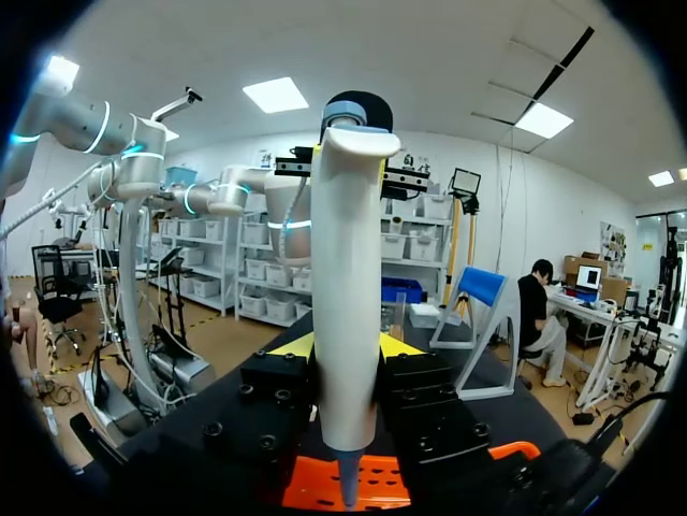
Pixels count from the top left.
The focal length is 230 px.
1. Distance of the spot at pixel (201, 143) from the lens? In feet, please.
Relative to the camera, the spot at pixel (201, 143) sits at a depth of 10.2 ft.
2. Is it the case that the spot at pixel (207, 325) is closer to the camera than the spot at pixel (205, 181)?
yep
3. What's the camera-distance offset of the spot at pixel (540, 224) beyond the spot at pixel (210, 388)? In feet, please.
The spot at pixel (540, 224) is farther from the camera than the spot at pixel (210, 388) by 6.5 ft.
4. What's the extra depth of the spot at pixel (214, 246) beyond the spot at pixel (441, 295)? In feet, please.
The depth of the spot at pixel (214, 246) exceeds that of the spot at pixel (441, 295) by 2.2 ft.
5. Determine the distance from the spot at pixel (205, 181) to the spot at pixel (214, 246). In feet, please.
A string stretched from the spot at pixel (205, 181) to the spot at pixel (214, 246) would measure 3.9 ft.
